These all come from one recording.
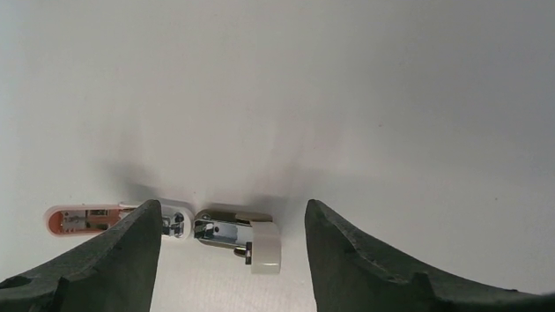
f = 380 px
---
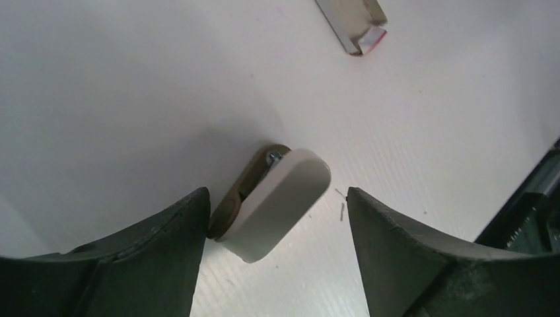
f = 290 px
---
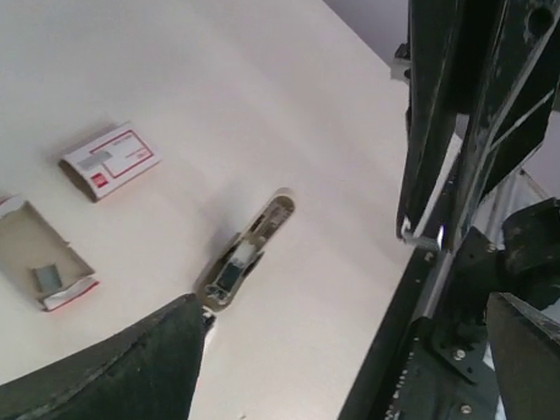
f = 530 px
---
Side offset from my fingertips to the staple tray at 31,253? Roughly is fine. left by 21 centimetres
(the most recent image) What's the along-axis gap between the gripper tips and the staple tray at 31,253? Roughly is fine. 13 centimetres
